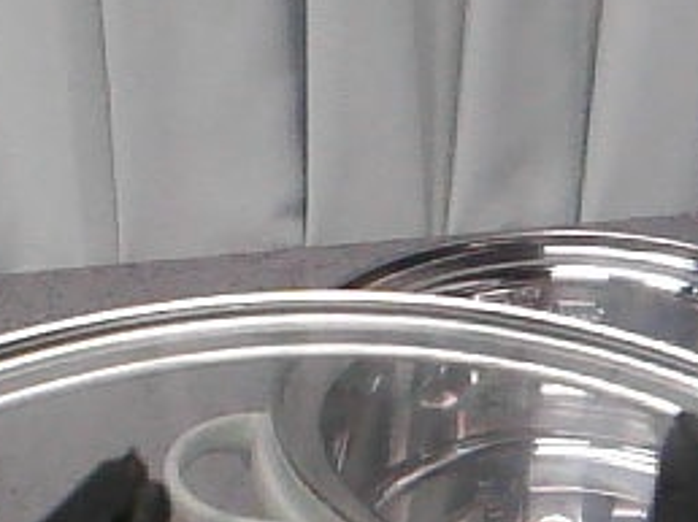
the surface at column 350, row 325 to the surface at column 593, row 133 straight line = 66.4 cm
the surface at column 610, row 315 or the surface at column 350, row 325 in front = the surface at column 350, row 325
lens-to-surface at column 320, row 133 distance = 80.9 cm
